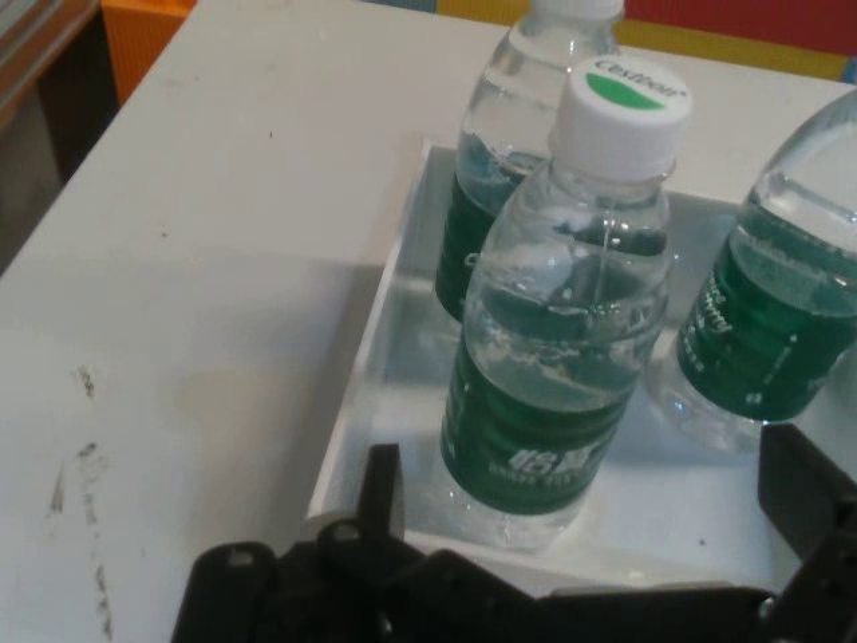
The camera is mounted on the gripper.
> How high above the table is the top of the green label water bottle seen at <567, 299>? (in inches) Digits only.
7.4
